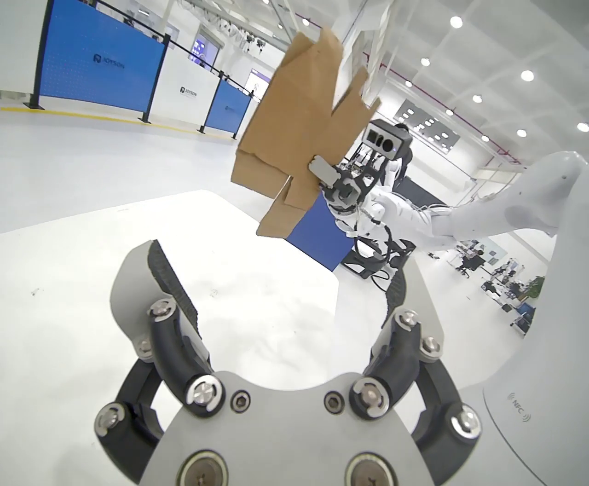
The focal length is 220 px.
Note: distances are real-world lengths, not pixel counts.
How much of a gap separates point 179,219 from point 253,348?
39.0cm

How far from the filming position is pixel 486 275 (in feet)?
19.809

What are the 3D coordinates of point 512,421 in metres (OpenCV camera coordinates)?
(0.276, 0.211, 0.234)

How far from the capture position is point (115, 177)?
5.664 feet

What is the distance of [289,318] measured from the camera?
20.09 inches

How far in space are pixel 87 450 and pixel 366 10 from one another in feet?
30.018

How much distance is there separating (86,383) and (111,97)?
11.706ft

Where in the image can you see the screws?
(205, 391)

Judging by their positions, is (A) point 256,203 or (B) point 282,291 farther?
(A) point 256,203

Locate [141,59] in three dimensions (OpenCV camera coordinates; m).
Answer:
(-1.783, -2.327, 2.511)

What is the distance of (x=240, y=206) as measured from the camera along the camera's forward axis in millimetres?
2573

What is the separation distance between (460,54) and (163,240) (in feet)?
30.584

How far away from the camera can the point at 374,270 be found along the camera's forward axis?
2.714m

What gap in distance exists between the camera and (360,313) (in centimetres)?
219.6

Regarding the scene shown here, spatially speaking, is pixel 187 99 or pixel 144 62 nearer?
pixel 144 62

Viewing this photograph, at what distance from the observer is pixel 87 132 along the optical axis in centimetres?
201.6

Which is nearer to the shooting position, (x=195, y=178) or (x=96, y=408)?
(x=96, y=408)

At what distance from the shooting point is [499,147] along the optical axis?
21.644ft
